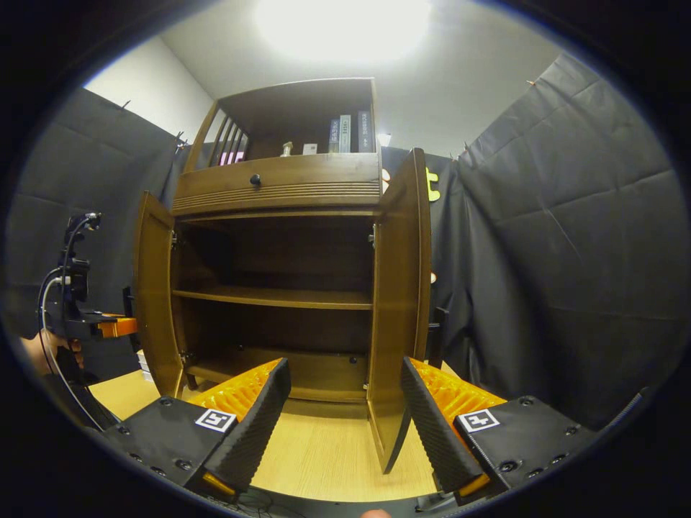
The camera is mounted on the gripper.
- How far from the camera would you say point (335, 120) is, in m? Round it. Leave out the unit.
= 0.68
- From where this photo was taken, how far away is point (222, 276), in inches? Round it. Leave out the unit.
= 30
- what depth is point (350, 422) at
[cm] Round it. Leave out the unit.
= 48
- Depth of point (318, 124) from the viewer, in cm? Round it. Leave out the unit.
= 83
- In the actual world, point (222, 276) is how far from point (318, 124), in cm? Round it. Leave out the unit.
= 80
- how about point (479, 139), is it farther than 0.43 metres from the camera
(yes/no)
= Yes
